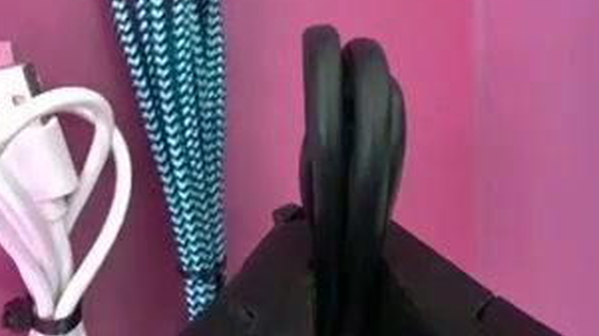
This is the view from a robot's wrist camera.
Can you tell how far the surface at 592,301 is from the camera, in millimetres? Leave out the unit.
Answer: 175
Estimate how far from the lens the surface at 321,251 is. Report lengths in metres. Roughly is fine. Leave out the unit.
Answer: 0.09
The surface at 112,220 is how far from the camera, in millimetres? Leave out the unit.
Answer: 138
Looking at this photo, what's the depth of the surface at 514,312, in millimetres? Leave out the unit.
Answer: 72
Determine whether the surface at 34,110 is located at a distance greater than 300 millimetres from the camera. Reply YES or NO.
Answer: NO
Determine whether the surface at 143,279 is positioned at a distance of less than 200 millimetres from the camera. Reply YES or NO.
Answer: YES
